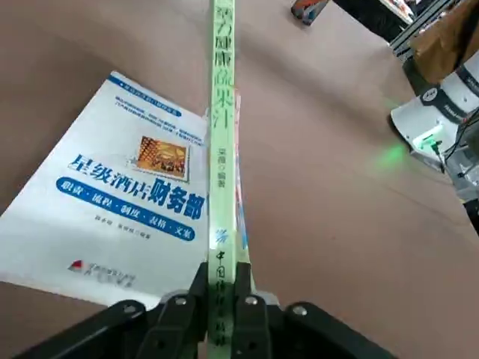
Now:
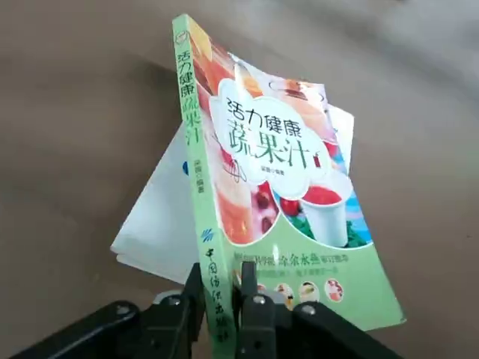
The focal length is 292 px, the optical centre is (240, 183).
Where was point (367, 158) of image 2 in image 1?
[253, 171]
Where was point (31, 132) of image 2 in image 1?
out of view
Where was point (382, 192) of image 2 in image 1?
[263, 202]
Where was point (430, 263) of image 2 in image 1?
[298, 262]
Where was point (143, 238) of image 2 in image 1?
[5, 252]
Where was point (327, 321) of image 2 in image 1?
on the gripper
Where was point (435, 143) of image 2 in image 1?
[317, 158]
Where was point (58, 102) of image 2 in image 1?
out of view
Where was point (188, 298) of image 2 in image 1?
on the gripper
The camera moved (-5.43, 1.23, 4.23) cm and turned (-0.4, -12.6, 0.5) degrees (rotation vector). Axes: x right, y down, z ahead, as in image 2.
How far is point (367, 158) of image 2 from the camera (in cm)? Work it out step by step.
In image 1: (253, 171)
Lens distortion: small
With the camera's turn undone = (253, 171) rotated by (0.4, 12.6, -0.5) degrees = (319, 168)
Disparity in x = 319 - 367 = -48 px
Pixels from centre = 319 - 240 = 79 px
Depth = (focal length * move right - pixels from centre * move ahead) / disparity = (292 * (-5.43) - 79 * 4.23) / (-48) = (-1585.56 - 334.17) / (-48) = -1919.73 / (-48) = 40.0 cm
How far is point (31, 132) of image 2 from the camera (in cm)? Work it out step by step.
In image 1: out of view, so can't triangulate
Estimated depth: about 25.6 cm
